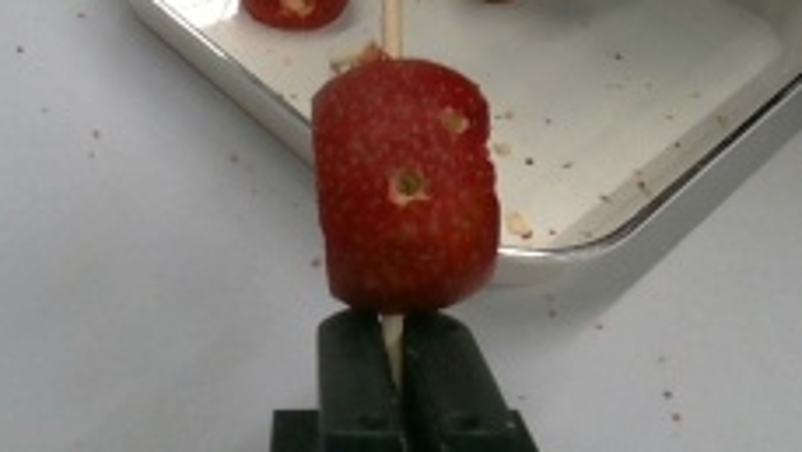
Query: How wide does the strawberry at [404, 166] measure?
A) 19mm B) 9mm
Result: A
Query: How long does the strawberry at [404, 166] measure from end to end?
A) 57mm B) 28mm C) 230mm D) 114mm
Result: B
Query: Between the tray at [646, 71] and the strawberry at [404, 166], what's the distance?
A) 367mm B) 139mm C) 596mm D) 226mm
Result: B
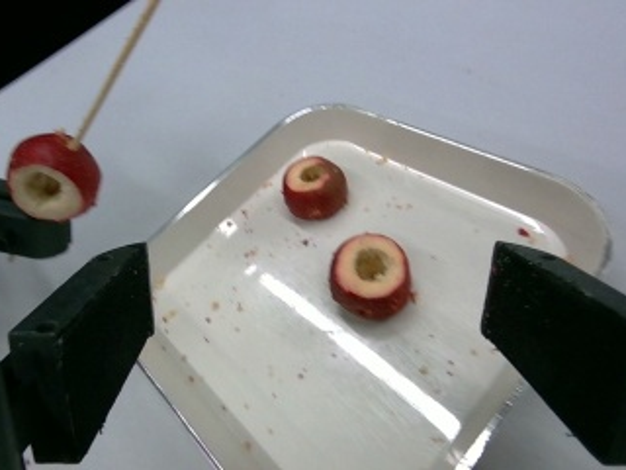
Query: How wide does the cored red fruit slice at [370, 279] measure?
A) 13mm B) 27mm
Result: B
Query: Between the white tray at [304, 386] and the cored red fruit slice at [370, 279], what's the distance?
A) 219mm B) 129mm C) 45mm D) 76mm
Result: C
